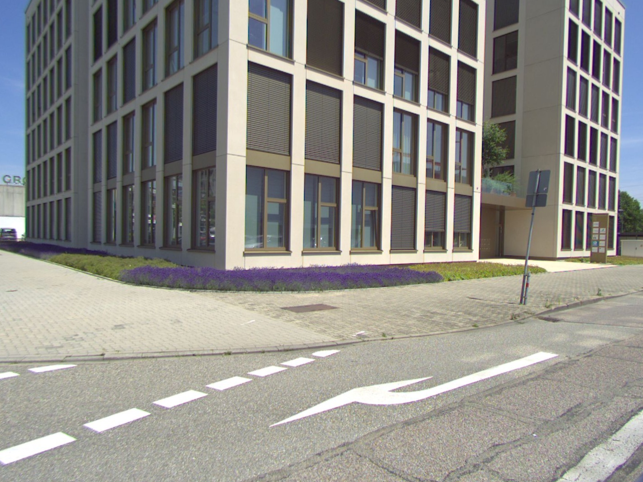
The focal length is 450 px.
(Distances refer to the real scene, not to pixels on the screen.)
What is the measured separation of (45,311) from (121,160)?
16.5 m

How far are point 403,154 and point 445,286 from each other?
8900mm

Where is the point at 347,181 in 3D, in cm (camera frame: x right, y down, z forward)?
(107, -242, 1912)

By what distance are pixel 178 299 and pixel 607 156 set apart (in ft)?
144

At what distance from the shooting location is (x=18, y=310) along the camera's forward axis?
851 cm

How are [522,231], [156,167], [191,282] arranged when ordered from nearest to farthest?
1. [191,282]
2. [156,167]
3. [522,231]

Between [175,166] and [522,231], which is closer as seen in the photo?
[175,166]

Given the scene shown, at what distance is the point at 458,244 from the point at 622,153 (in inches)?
1133

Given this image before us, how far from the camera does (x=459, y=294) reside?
1336 cm

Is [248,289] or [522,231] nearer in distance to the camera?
[248,289]

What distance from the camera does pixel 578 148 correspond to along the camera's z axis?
36668 mm

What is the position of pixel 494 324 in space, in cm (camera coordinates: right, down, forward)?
(360, 168, 959)

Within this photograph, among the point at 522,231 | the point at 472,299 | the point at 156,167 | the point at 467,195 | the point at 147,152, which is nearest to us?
the point at 472,299

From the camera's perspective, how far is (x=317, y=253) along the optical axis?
59.3 ft

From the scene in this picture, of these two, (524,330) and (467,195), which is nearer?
(524,330)

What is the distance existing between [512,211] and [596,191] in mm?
8883

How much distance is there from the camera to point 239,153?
50.9 ft

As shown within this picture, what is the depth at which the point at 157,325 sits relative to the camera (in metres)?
7.92

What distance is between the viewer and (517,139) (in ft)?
122

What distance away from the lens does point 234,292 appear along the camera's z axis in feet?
38.6

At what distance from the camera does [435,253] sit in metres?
23.7

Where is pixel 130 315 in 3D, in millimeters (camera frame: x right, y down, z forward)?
(-3742, 1397, 8597)

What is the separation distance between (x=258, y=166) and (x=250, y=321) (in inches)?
350
